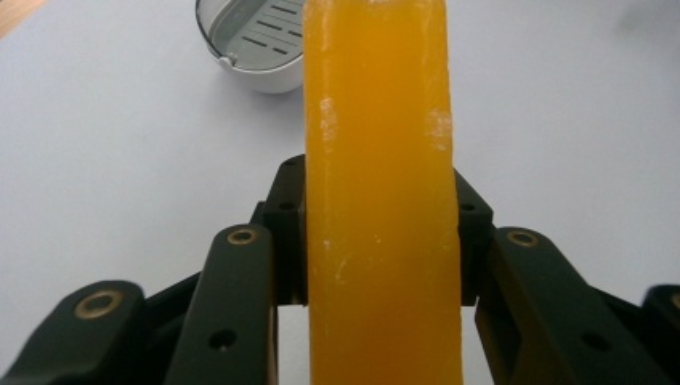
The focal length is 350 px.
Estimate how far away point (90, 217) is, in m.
0.234
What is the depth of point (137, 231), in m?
0.231
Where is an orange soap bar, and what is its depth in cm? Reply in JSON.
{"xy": [384, 249], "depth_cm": 7.4}
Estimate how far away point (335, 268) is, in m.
0.075
